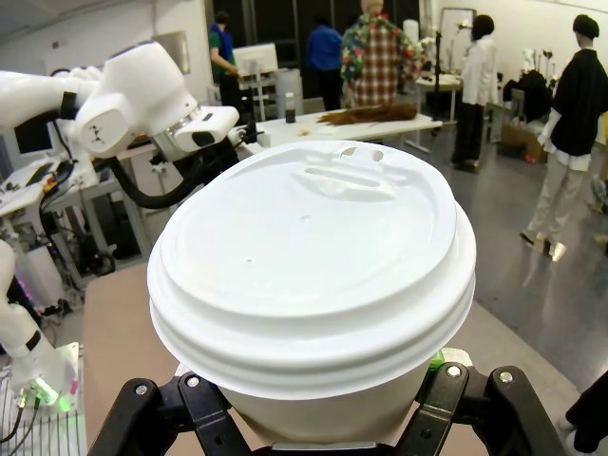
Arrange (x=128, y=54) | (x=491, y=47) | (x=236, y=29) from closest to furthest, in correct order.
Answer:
1. (x=128, y=54)
2. (x=491, y=47)
3. (x=236, y=29)

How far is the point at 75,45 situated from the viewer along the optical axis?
4.29 m

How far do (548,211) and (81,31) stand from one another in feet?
22.18

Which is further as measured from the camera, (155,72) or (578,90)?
(578,90)

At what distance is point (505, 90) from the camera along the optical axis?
11.964 feet

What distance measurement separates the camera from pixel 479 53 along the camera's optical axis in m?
2.76

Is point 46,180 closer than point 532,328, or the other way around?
point 532,328

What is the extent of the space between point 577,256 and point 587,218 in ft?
2.50

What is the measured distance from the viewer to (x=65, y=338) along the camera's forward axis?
5.824 feet

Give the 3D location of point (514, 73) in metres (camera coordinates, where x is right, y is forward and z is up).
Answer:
(3.201, 4.176, 2.471)

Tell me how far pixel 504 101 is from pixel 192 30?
5.06 meters

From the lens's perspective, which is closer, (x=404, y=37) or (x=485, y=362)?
(x=485, y=362)

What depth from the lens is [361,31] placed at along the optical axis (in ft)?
7.06

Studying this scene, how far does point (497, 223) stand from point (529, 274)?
0.65 metres

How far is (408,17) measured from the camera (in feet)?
18.86

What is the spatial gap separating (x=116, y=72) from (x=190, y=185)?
0.616 ft

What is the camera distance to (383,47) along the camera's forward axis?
2.19 meters

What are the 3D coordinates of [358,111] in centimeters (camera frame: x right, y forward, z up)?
(33.1, 198.6, 75.1)

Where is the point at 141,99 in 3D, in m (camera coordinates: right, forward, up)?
(-0.206, 0.384, 0.174)

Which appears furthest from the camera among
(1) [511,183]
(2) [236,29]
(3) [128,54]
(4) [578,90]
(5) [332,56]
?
(2) [236,29]

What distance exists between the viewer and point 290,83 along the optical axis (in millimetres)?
4818

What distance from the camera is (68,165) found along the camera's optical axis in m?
2.01

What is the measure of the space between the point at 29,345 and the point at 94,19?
238.42 inches
